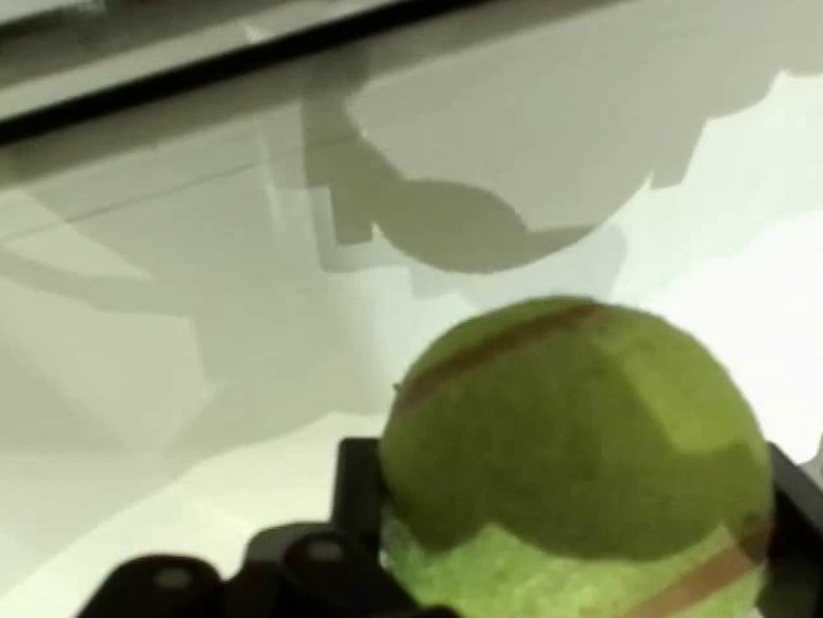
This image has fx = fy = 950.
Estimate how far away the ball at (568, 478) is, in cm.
13.7
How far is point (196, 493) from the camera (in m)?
0.269
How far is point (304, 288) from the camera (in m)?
0.222
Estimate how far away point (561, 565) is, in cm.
12.7
